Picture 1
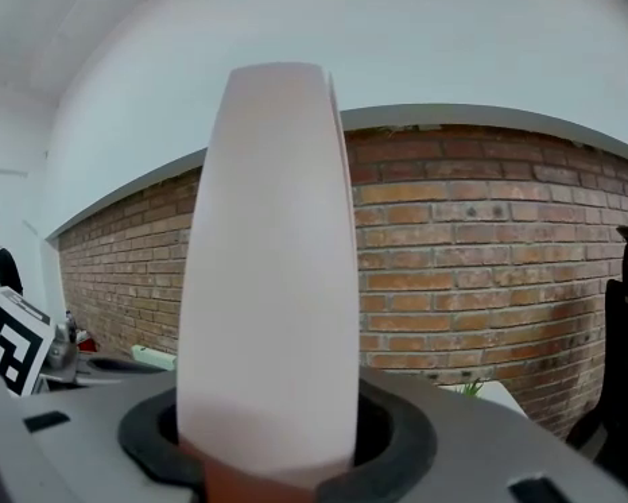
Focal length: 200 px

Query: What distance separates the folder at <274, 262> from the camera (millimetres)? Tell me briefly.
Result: It's roughly 64 mm from the lens.
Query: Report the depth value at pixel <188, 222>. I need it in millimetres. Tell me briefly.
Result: Looks like 658 mm.
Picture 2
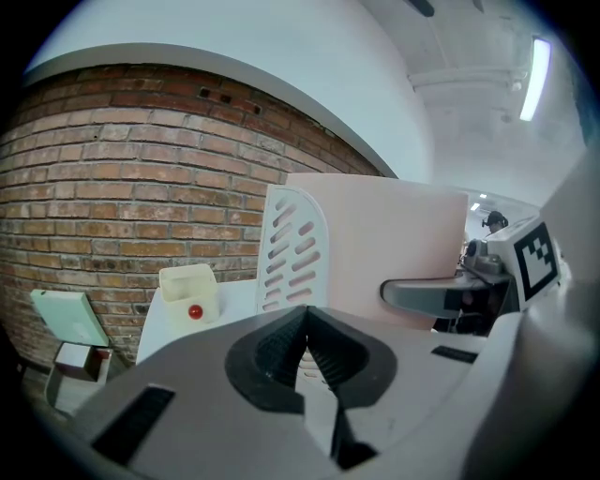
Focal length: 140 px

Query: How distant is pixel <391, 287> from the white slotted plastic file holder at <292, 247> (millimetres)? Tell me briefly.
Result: Estimated: 119 mm.
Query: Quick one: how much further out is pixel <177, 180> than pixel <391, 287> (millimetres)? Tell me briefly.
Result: Something like 202 mm.
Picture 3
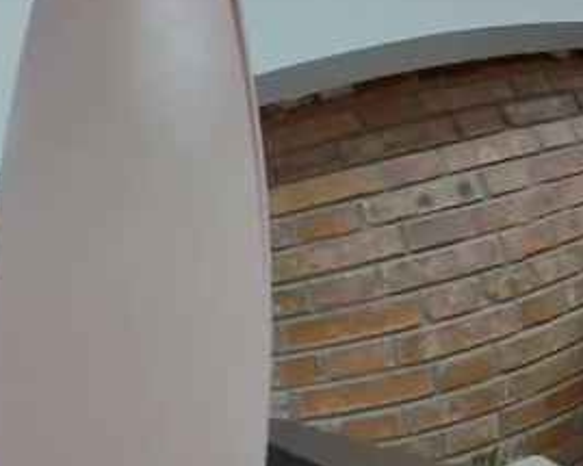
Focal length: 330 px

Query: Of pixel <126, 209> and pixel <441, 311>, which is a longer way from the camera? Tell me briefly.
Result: The farther one is pixel <441, 311>.
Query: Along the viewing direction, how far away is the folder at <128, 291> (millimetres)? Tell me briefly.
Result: About 52 mm from the camera.
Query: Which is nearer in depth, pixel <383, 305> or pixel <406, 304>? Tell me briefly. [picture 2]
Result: Going with pixel <406, 304>.
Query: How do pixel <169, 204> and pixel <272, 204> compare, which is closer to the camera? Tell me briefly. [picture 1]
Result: The nearer one is pixel <272, 204>.
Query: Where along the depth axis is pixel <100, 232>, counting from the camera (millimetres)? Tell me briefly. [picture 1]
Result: The depth is 809 mm.
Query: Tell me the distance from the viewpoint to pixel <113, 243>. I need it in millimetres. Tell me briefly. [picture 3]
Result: Somewhere near 53 mm.
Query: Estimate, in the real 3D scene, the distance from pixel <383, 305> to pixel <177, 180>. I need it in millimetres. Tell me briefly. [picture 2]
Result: Around 558 mm.
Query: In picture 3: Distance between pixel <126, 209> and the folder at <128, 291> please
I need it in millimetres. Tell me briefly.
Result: ~16 mm
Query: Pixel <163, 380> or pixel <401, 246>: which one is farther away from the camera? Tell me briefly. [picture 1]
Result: Pixel <401, 246> is more distant.
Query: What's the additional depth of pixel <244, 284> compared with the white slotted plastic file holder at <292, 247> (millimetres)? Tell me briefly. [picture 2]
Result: Estimated 289 mm.
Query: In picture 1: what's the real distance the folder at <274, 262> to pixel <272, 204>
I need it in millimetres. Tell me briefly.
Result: roughly 21 mm
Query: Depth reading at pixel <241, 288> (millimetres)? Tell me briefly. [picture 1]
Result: It's about 61 mm away.
